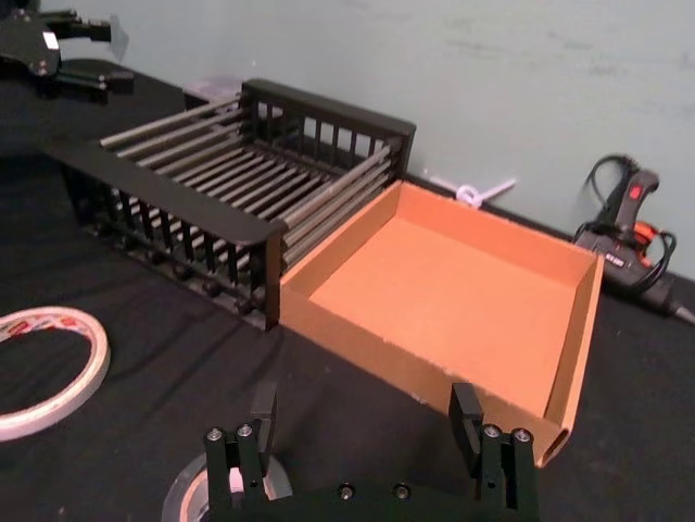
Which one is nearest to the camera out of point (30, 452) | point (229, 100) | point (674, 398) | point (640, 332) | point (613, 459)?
point (30, 452)

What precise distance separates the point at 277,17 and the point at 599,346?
21.13 inches

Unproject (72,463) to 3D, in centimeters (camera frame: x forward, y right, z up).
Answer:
(22.7, -14.9, -10.5)

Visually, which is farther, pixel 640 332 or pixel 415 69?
pixel 415 69

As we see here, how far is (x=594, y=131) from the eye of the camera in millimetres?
405

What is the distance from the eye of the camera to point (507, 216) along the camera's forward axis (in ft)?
1.579

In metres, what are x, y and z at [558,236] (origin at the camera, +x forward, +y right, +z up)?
(0.459, 0.225, 0.033)

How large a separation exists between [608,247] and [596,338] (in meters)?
0.087

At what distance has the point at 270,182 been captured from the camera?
0.467 meters

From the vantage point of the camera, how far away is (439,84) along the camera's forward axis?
47.3 centimetres

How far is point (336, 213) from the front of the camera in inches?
14.19

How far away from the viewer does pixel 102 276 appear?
1.119ft

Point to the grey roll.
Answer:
(192, 493)

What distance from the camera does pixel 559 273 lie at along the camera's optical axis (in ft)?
1.279

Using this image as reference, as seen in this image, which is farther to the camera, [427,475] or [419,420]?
[419,420]

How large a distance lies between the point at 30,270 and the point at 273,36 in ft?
1.388

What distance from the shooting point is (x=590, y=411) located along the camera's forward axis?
0.939 feet

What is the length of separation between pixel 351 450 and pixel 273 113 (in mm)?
411
